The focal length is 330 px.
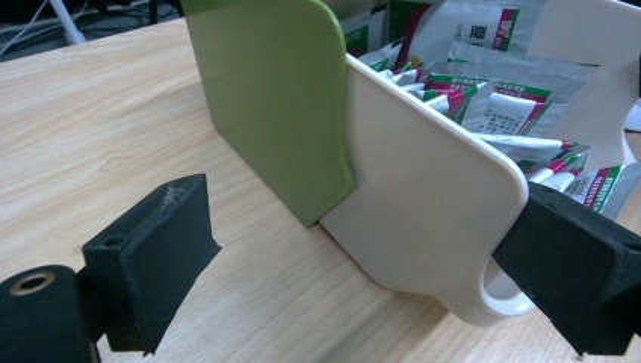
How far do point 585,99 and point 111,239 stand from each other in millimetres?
201

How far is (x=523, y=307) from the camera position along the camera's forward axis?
0.337ft

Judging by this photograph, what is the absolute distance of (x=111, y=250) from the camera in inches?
2.41

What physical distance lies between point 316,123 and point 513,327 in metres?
0.143

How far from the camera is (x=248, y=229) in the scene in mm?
197

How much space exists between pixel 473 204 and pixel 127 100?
11.34 inches

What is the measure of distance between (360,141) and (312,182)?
0.048 meters

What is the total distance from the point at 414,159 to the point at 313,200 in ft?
0.283

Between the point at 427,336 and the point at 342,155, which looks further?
the point at 427,336

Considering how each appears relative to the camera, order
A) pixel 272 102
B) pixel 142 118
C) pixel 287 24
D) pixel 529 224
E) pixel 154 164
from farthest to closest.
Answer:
pixel 142 118 → pixel 154 164 → pixel 272 102 → pixel 287 24 → pixel 529 224

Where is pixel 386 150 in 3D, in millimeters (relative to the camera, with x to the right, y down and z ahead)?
(20, -9, 99)

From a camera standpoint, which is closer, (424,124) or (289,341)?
(424,124)

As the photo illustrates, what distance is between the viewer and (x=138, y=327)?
6.6 centimetres

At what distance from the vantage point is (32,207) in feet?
0.659

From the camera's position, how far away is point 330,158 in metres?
0.135

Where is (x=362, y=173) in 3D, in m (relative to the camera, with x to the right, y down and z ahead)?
(0.016, -0.003, 0.129)

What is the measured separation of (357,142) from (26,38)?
2020 millimetres

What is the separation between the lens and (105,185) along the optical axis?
0.214 meters

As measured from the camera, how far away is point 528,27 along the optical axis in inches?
6.77

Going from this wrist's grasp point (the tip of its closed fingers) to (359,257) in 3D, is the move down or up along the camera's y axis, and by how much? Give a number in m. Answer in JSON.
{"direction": "down", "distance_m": 0.033}

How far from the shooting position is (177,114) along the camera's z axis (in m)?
0.265

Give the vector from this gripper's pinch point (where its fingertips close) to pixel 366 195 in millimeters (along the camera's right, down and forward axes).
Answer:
(9, -2, 22)

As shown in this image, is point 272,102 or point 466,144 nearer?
point 466,144

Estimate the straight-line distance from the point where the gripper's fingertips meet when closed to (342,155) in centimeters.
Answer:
2.3

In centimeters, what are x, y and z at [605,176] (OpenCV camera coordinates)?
(13.5, -0.3, 15.4)

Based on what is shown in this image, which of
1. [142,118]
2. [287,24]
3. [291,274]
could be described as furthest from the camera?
[142,118]

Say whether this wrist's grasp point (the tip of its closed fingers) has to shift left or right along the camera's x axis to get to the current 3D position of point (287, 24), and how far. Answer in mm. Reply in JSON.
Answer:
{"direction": "left", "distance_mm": 21}
